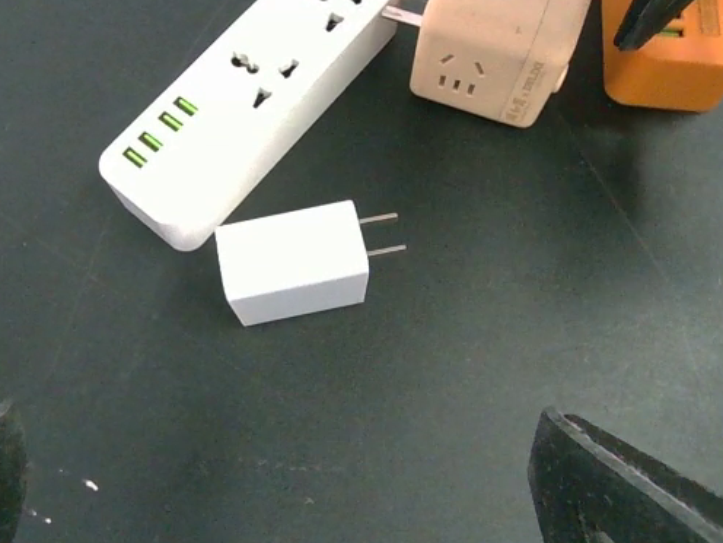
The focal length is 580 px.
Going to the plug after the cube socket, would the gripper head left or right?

left

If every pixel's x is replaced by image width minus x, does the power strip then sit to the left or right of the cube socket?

right

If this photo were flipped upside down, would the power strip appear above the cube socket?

yes

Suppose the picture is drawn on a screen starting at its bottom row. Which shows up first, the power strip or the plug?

the plug

